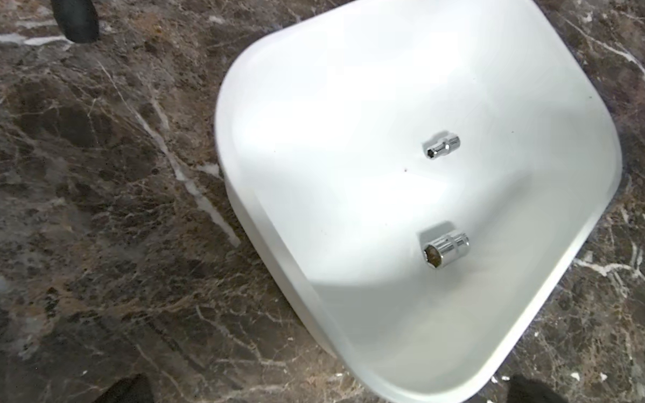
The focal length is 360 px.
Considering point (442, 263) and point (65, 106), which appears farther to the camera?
point (442, 263)

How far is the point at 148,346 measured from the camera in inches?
6.64

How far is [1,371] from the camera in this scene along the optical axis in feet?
0.490

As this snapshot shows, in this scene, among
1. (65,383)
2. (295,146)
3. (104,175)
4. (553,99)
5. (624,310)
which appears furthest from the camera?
(624,310)

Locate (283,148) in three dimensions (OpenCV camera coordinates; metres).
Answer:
(-0.022, -0.030, 0.214)

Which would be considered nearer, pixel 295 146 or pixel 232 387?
pixel 232 387

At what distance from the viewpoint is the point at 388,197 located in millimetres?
231

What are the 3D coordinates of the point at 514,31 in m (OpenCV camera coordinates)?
(0.136, -0.112, 0.246)

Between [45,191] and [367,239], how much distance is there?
6.43 inches

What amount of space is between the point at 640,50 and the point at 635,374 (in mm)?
370

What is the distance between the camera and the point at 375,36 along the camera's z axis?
215 millimetres

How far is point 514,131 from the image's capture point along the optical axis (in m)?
0.277

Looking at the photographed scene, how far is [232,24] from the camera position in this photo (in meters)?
0.230

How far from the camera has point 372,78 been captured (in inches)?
9.91

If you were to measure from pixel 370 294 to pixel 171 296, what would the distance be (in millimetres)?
104

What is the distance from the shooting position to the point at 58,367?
0.511 feet

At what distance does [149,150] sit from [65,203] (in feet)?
0.142
